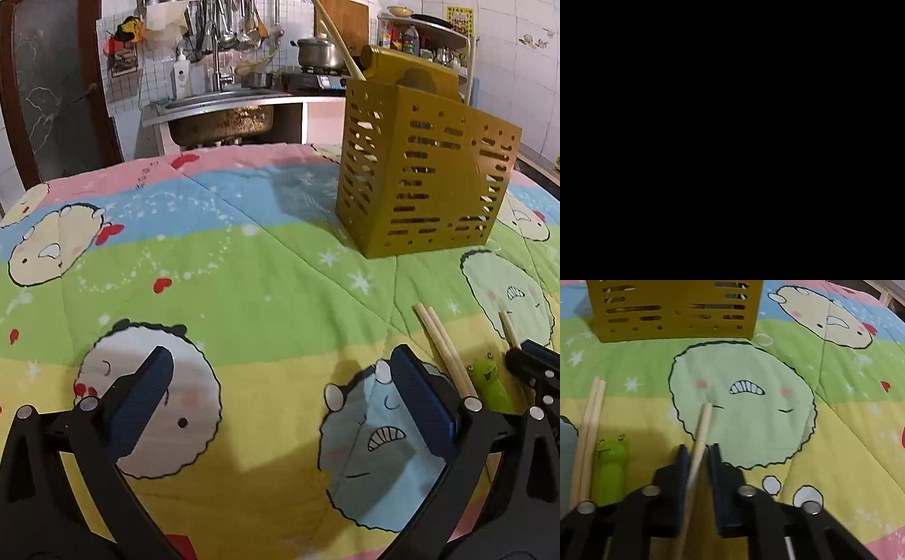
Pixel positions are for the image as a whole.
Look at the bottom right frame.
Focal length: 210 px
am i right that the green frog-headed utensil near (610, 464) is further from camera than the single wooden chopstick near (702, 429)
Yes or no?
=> No.
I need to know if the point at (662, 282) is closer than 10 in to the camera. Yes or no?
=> Yes.
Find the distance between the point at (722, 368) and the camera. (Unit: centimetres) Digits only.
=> 16.3
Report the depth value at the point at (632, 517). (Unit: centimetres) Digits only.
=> 6.2
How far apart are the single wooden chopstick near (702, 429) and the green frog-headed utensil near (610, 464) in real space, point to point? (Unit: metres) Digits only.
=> 0.059
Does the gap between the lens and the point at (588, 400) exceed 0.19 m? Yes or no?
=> No.
